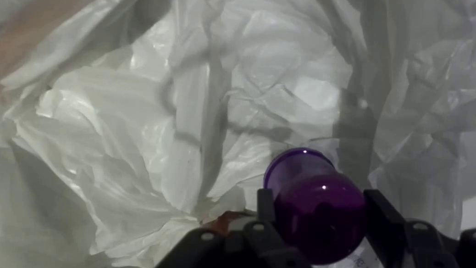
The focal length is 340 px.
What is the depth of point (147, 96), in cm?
19.2
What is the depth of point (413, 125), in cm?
16.0
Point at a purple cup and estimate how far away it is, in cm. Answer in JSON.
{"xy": [321, 214], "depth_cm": 15.0}
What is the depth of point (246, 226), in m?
0.126
